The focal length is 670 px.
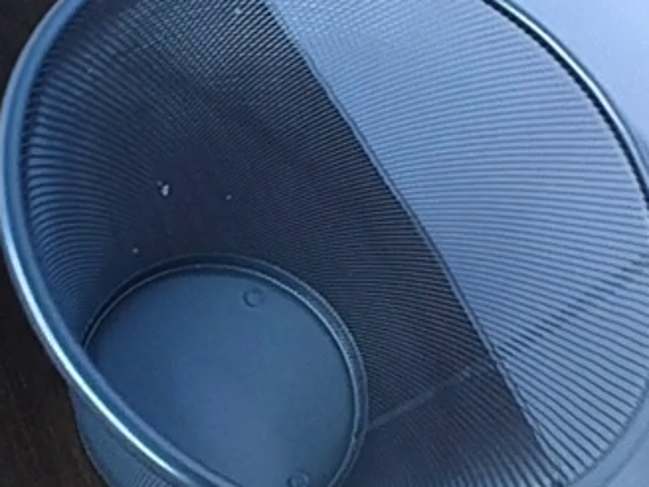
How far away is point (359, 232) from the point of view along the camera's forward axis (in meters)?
0.402

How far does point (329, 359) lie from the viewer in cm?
45.9

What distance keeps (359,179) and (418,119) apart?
0.202 ft

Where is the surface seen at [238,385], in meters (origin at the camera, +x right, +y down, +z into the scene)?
(-0.054, 0.092, 0.428)

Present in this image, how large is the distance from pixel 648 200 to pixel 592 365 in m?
0.065

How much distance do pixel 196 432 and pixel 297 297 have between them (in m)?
0.121

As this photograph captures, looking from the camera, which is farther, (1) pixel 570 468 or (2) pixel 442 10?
(2) pixel 442 10

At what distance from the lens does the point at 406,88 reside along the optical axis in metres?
0.308

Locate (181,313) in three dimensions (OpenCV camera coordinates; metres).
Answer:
(-0.095, 0.047, 0.438)

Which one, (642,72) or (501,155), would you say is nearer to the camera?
(501,155)

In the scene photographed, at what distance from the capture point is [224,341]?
0.440 m

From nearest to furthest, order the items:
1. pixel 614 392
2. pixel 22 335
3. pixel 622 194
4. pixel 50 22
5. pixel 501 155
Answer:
pixel 50 22, pixel 614 392, pixel 622 194, pixel 501 155, pixel 22 335

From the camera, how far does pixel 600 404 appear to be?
21.0 cm

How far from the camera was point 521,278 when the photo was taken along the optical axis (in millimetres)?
303

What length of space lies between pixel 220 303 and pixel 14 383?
0.147 meters

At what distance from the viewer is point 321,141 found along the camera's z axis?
0.349m

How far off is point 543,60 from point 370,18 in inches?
3.02

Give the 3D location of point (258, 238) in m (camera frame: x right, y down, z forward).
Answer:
(-0.043, -0.003, 0.433)

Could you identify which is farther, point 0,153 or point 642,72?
point 642,72

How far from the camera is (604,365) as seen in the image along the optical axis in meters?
0.226

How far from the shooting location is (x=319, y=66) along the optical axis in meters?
0.299

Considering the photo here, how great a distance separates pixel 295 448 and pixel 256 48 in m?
0.257

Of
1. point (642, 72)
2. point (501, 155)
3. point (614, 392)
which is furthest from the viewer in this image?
point (642, 72)
